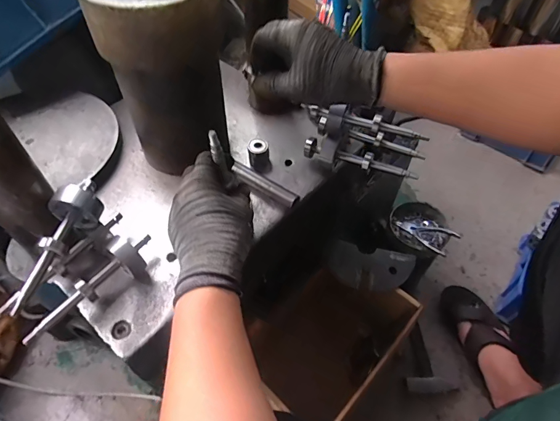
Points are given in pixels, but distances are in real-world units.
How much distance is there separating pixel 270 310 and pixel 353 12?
0.61 meters

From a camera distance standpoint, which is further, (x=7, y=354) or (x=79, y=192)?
(x=7, y=354)

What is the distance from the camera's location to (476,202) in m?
1.22

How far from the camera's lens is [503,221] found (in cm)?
112.3

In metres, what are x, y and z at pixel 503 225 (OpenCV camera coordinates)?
(0.650, 0.044, 1.115)

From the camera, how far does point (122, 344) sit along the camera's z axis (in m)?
0.42

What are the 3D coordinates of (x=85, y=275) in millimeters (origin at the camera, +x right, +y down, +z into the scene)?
(-242, 81, 479)

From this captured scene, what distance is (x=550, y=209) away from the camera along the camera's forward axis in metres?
0.94

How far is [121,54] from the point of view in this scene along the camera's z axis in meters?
0.40

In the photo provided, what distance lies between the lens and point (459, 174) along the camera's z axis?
116.7cm

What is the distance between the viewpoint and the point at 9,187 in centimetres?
38.6

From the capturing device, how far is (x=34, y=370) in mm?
827

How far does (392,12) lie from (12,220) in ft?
5.17

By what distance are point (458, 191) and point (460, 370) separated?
0.57 meters

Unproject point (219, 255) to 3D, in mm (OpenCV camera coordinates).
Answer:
(-56, 41, 350)

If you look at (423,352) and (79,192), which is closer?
(79,192)

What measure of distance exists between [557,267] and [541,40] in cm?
140.7

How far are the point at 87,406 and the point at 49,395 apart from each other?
0.08 meters

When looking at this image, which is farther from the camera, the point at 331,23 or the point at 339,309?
the point at 339,309

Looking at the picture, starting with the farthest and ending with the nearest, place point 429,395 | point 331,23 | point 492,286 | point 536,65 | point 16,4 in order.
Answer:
point 492,286, point 429,395, point 331,23, point 16,4, point 536,65

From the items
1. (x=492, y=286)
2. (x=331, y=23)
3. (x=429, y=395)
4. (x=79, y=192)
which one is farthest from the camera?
(x=492, y=286)

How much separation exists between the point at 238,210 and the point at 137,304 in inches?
7.16

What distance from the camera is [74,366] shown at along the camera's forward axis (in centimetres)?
83.7
